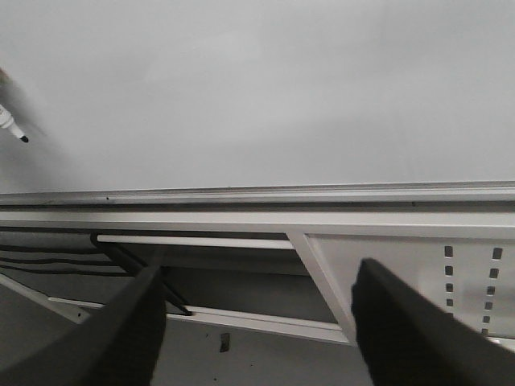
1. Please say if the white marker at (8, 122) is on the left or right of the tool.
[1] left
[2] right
[1] left
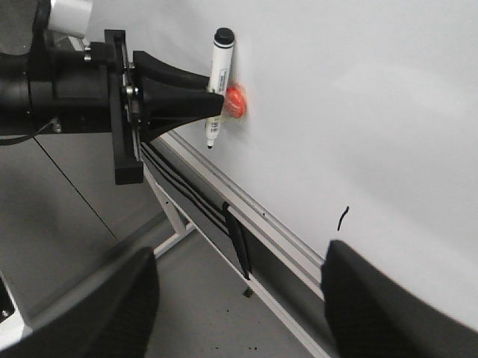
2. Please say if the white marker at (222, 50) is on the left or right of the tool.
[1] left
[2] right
[1] left
